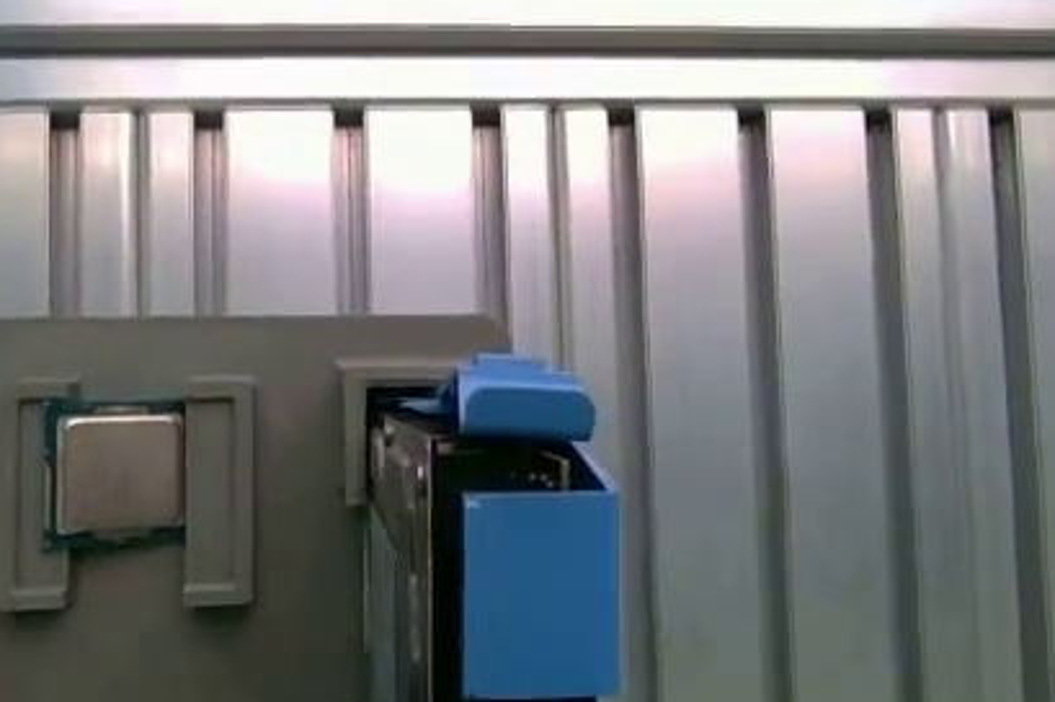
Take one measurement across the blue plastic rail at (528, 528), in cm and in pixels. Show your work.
Real size ≈ 2.1 cm
Opposite edges: (462, 539), (618, 515)
Apparent size = √((618 - 462)² + (539 - 515)²) = 158 px
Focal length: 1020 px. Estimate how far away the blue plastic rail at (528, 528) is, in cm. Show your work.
Depth = focal length · real size / apparent size = 1020 · 2.1 / 158 = 13.6 cm
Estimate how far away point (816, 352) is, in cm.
30.0
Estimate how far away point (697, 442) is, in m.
0.295
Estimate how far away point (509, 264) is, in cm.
29.3
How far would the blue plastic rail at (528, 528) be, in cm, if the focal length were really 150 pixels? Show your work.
Depth = focal length · real size / apparent size = 150 · 2.1 / 158 = 2.0 cm
